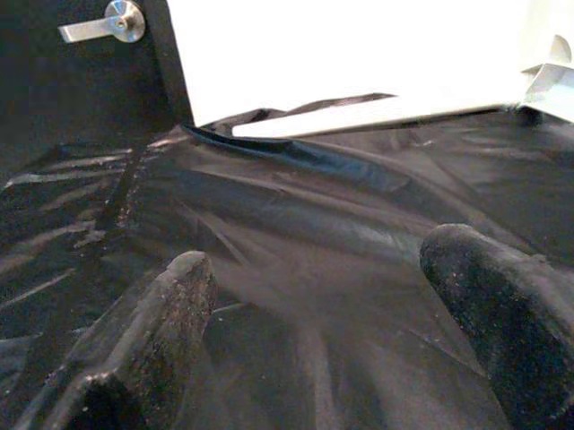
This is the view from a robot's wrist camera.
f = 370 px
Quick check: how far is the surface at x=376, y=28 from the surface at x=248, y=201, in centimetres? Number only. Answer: 36.6
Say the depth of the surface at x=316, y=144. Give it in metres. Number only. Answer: 0.435
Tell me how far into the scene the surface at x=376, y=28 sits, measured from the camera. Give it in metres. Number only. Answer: 0.533
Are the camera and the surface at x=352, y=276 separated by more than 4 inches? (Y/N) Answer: Y.
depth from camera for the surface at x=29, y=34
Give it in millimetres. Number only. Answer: 554
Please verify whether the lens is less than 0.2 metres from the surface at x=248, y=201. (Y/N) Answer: N.
